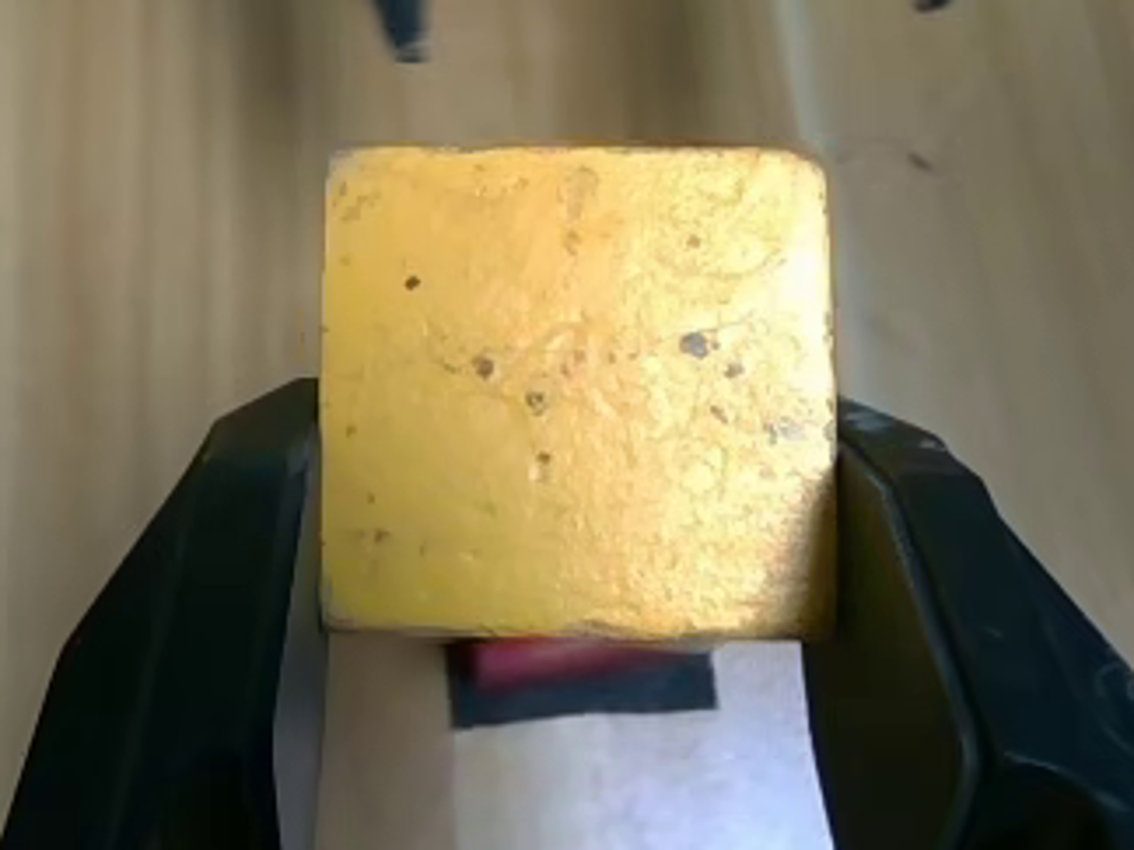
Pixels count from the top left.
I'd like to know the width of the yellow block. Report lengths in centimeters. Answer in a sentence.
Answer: In reality, the yellow block is 4.0 cm wide.
